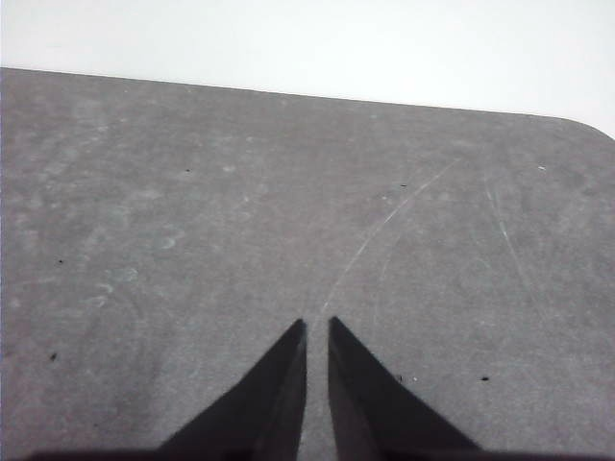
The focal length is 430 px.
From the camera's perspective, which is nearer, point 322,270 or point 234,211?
point 322,270

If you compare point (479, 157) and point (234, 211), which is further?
point (479, 157)

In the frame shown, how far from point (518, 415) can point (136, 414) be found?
0.675 feet

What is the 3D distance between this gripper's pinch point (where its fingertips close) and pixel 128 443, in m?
0.142

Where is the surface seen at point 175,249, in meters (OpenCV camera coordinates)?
(-0.107, 0.015, 0.332)

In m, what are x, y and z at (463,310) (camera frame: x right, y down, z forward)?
(0.106, 0.059, 0.312)

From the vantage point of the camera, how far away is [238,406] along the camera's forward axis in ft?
0.255

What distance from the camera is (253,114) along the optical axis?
592mm

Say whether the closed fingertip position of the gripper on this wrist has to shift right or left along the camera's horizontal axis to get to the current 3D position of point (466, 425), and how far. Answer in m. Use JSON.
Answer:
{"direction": "right", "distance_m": 0.081}

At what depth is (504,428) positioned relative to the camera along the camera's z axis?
237 millimetres

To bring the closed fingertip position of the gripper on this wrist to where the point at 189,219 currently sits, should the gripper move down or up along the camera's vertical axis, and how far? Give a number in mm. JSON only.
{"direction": "up", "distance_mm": 38}

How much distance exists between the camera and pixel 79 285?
11.34 inches

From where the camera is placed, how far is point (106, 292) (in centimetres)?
28.6

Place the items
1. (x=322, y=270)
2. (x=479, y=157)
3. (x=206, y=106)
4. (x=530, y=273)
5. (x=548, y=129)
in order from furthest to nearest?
(x=548, y=129)
(x=206, y=106)
(x=479, y=157)
(x=530, y=273)
(x=322, y=270)

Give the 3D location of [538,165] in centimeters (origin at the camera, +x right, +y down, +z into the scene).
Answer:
(28.4, -8.1, 55.4)

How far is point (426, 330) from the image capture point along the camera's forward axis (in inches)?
11.44

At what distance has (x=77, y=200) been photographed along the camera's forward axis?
14.63 inches

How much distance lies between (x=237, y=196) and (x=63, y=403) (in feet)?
0.755

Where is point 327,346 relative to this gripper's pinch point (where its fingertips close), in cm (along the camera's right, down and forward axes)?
(0.6, 4.3, 14.6)

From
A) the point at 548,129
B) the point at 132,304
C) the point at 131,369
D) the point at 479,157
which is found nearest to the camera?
the point at 131,369

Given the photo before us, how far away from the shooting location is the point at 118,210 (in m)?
0.366

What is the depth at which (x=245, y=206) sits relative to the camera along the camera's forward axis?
39.3cm

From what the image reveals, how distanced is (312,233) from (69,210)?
0.201m

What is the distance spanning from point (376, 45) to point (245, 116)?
0.228 metres

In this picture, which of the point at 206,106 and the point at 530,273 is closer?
the point at 530,273

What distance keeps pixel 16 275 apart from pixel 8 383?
0.092 metres

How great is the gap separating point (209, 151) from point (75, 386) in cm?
30.5
